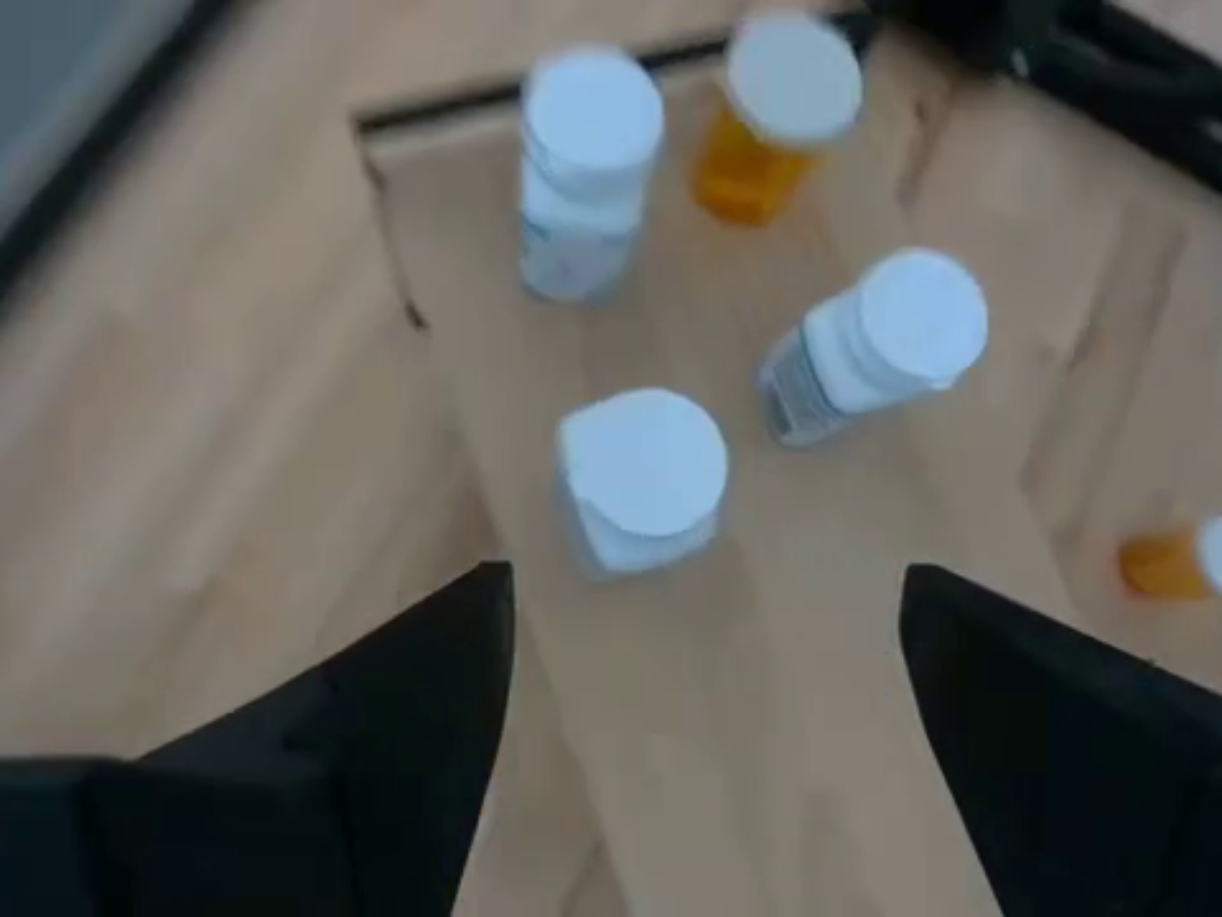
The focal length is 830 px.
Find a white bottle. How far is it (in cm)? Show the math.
Pixel: (887, 342)
Opposite edges: (848, 290), (894, 404)
Size in pixels = √((894 − 848)² + (404 − 290)²) = 123 px
True size ≈ 3.6 cm
Depth = focal length × true size / size in pixels = 830 × 3.6 / 123 = 24.3 cm
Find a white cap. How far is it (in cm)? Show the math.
Pixel: (790, 62)
Opposite edges: (729, 80), (861, 80)
Size in pixels = 861 − 729 = 132 px
True size ≈ 4.5 cm
Depth = focal length × true size / size in pixels = 830 × 4.5 / 132 = 28.3 cm
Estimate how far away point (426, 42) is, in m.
0.480
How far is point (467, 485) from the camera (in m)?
0.432
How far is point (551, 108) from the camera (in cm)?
22.9
